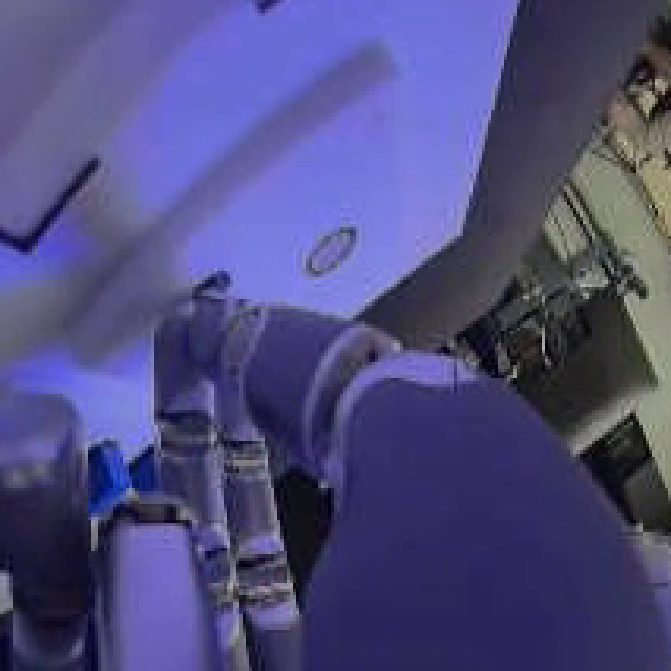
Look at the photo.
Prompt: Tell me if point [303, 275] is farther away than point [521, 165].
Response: nope

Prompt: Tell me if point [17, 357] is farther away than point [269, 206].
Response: nope

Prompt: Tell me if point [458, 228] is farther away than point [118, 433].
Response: yep

